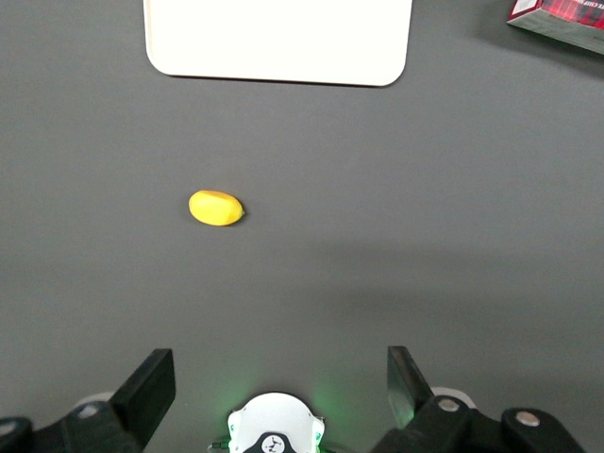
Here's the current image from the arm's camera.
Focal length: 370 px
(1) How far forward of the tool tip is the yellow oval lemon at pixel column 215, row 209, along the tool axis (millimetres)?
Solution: Approximately 414mm.
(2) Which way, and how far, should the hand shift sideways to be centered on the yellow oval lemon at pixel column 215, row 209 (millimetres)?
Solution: 123mm to the left, more or less.
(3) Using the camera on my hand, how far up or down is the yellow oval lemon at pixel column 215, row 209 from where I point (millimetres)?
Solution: Nudge it 19mm up.
